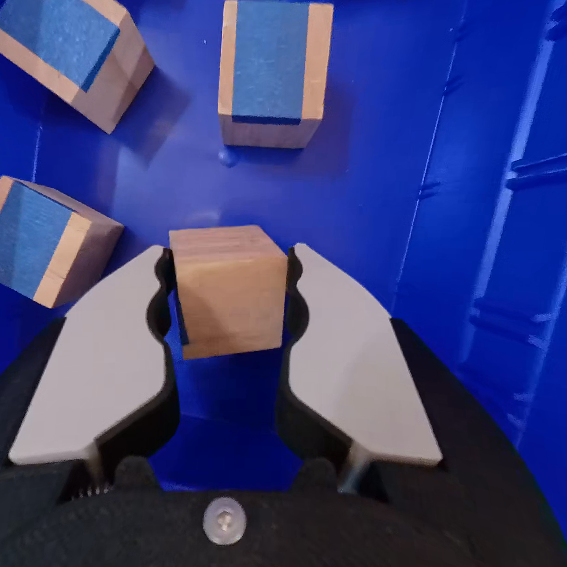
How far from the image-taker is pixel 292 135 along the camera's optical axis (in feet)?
0.489

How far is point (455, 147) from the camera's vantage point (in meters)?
0.159

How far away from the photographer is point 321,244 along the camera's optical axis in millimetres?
176

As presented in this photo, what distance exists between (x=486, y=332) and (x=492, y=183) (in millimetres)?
52

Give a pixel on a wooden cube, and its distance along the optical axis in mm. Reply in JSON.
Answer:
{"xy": [231, 309], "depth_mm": 127}

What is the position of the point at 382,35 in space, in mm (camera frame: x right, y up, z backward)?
(43, 112, -167)

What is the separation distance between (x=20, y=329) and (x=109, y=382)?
134 millimetres

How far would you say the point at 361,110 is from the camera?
170 mm

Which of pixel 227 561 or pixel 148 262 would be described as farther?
pixel 148 262

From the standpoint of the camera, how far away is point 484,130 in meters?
0.145

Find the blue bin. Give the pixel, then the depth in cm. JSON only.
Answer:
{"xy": [494, 176], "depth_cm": 13.6}

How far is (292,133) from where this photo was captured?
145mm

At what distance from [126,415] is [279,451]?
12.3cm

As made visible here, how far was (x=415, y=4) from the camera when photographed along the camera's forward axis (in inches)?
6.57

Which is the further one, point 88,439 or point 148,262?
point 148,262

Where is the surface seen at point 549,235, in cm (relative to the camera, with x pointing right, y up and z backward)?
(7.4, 1.4, -11.4)

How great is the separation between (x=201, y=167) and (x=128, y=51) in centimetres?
5.4

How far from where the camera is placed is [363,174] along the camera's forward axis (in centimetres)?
17.4
